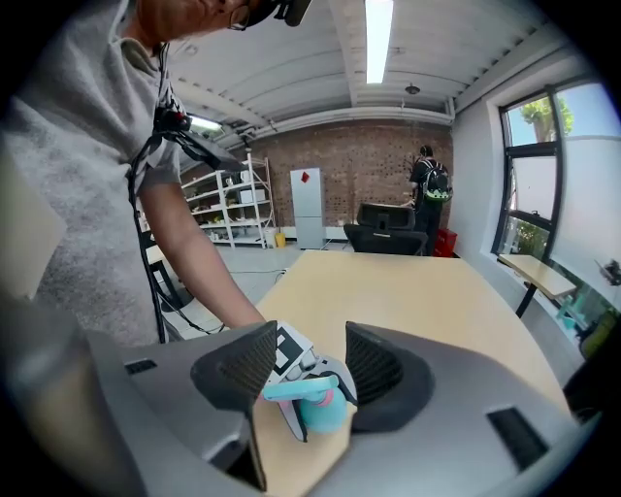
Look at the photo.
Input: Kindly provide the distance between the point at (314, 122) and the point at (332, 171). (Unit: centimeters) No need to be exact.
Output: The distance is about 99 cm.
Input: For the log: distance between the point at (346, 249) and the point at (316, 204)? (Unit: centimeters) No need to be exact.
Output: approx 102 cm
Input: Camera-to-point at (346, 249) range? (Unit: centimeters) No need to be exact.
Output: 274 cm.
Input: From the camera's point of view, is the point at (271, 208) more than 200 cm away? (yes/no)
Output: Yes.
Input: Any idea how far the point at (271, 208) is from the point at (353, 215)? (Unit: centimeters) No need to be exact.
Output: It comes to 188 cm.
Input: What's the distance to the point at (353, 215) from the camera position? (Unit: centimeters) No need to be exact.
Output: The depth is 295 cm.
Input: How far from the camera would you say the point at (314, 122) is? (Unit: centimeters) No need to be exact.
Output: I'd estimate 218 cm.
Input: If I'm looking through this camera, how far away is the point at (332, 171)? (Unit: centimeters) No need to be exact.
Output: That's 272 cm.
